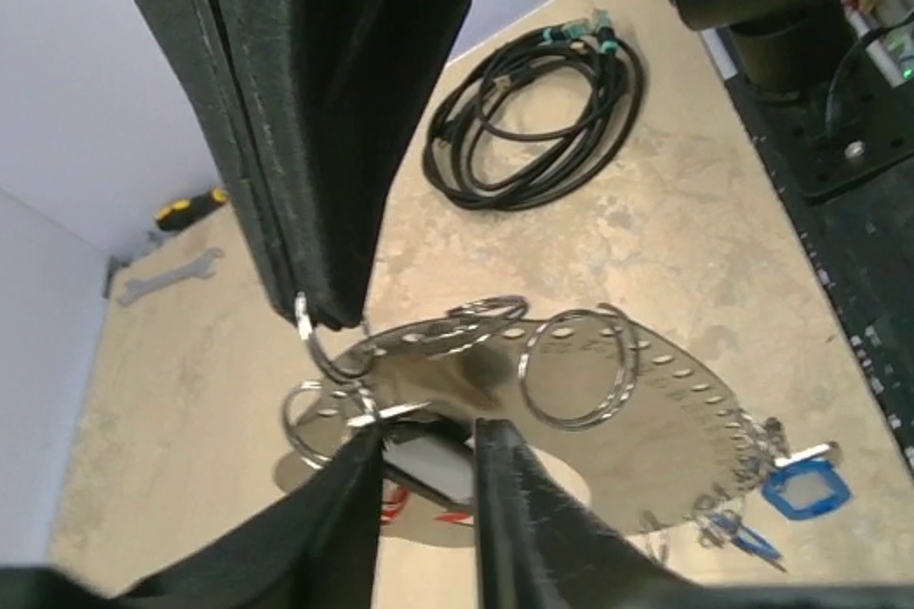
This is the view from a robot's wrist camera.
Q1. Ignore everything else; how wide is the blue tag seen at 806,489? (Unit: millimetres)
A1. Around 34 mm.

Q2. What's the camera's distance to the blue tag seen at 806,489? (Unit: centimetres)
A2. Around 36.0 cm.

